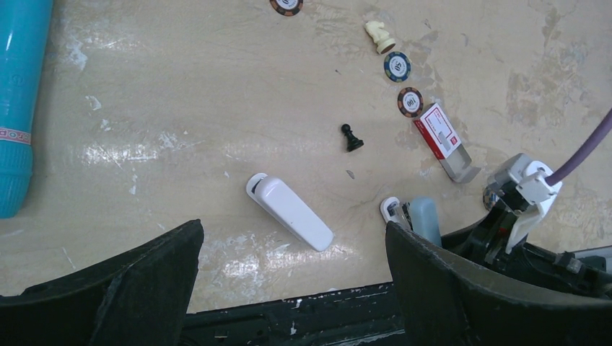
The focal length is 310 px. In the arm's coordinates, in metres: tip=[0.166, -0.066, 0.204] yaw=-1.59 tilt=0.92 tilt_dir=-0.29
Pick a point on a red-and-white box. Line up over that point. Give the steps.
Red-and-white box: at (439, 131)
Where the gripper would land: (239, 202)
Offset right in the picture ≈ 0.257 m
Offset up in the picture ≈ 0.091 m
Picture right, in the arm's axes = (cos(yaw), sin(yaw)) = (cos(-1.59), sin(-1.59)) = (-0.019, -1.000)
Picture up, in the arm's axes = (-sin(yaw), cos(yaw)) = (1.000, -0.019)
Move = offset right × picture right + offset up × picture up = 0.257 × (-0.019, -1.000) + 0.091 × (1.000, -0.019) = (0.086, -0.259) m
Target = tip + move = (0.166, -0.066) + (0.086, -0.259) = (0.252, -0.325) m
Length of the move = √(0.086² + (-0.259)²) = 0.273 m
Already lined up (within 0.02 m)? 0.273 ≥ 0.02, so no
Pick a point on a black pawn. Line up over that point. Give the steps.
Black pawn: at (351, 138)
Where the gripper would land: (239, 202)
Offset right in the picture ≈ 0.128 m
Offset up in the picture ≈ 0.074 m
Picture right, in the arm's axes = (cos(yaw), sin(yaw)) = (cos(-1.59), sin(-1.59)) = (-0.019, -1.000)
Picture up, in the arm's axes = (-sin(yaw), cos(yaw)) = (1.000, -0.019)
Move = offset right × picture right + offset up × picture up = 0.128 × (-0.019, -1.000) + 0.074 × (1.000, -0.019) = (0.072, -0.129) m
Target = tip + move = (0.166, -0.066) + (0.072, -0.129) = (0.238, -0.195) m
Length of the move = √(0.072² + (-0.129)²) = 0.148 m
Already lined up (within 0.02 m)? 0.148 ≥ 0.02, so no
